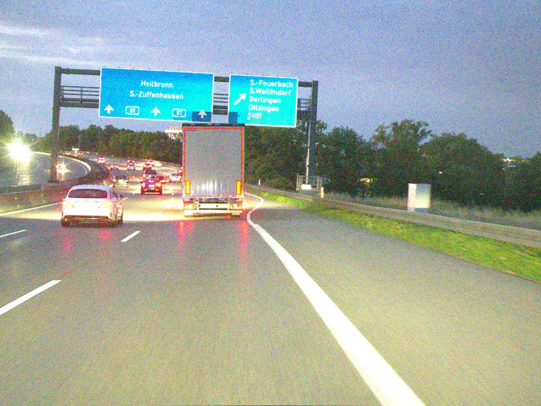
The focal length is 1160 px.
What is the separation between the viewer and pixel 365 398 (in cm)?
827

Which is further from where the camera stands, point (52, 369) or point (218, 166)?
point (218, 166)

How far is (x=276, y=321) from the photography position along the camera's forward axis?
12987 mm

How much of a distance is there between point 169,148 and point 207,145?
4.87 ft

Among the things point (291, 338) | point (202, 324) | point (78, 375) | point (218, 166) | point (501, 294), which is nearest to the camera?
point (78, 375)

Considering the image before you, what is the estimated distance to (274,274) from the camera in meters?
19.6

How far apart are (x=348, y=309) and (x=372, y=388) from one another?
5.43 meters

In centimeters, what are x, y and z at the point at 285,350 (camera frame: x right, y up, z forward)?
(14, -136, 1084)

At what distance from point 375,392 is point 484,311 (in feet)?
19.1

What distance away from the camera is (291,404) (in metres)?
8.11

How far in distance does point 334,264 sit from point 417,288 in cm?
516

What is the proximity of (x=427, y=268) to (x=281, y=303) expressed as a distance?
6.99m

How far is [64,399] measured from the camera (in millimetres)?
8238

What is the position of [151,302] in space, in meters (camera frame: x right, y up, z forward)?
(-1.54, -1.28, 14.93)

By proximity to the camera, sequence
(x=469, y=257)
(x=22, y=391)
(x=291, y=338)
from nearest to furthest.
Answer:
(x=22, y=391) → (x=291, y=338) → (x=469, y=257)

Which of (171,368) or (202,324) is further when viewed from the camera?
(202,324)

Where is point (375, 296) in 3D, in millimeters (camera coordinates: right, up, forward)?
(1423, -1268, 15752)

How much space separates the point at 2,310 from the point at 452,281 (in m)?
7.62

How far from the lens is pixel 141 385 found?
8824 millimetres

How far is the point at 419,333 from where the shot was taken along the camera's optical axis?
11985 mm

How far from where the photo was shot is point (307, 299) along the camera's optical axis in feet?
50.9

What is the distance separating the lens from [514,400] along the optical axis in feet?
27.5
